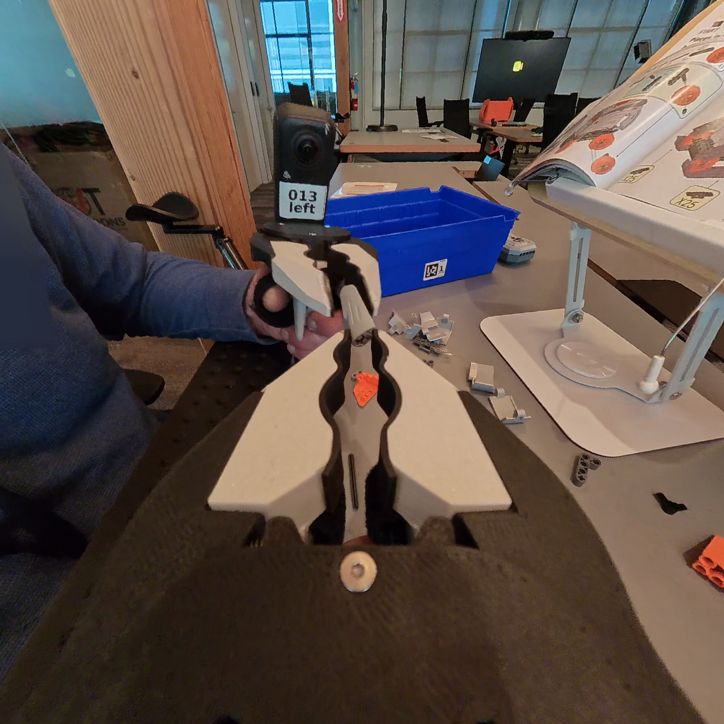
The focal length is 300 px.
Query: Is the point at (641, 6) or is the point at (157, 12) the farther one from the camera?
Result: The point at (641, 6)
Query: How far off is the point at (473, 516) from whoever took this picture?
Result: ~62 mm
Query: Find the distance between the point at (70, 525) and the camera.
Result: ~216 mm
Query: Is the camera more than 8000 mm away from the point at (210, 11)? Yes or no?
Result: No
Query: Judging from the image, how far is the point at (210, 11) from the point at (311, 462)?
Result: ~5204 mm
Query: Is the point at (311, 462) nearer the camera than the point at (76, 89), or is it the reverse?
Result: The point at (311, 462)
